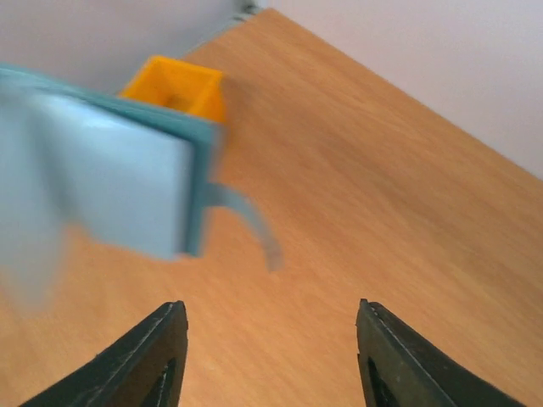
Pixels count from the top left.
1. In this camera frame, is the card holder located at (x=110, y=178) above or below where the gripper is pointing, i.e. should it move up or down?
Up
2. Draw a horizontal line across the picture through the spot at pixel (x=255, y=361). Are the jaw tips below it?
No
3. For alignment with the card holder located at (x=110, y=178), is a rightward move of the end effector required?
No
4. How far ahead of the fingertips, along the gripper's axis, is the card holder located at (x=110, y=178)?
Around 77 millimetres
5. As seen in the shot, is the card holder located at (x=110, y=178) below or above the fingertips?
Above
